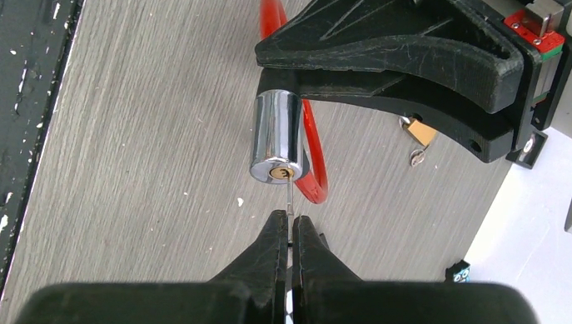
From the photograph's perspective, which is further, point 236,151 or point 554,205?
point 554,205

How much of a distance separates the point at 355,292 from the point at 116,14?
12.91 inches

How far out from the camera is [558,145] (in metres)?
0.64

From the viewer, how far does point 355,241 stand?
522mm

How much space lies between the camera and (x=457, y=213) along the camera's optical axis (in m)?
0.63

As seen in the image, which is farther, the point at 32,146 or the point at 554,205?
the point at 554,205

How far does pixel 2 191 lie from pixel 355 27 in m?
0.31

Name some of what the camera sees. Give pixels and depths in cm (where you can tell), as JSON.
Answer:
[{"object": "key", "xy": [290, 203]}, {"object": "keyway", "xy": [279, 173], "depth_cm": 16.5}]

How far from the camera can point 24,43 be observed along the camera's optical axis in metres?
0.28

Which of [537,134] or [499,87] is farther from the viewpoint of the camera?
[537,134]

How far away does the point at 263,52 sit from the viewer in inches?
7.35

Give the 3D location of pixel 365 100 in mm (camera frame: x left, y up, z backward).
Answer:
(-40, 31, -181)

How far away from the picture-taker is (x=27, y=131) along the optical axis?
29.4 centimetres

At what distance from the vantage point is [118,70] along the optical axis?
311mm

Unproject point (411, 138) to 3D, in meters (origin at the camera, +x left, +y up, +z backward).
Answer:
(-0.179, 0.033, -0.506)

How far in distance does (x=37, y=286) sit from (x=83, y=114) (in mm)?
169

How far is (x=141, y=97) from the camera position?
32.6 centimetres

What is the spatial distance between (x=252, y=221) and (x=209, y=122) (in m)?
0.13
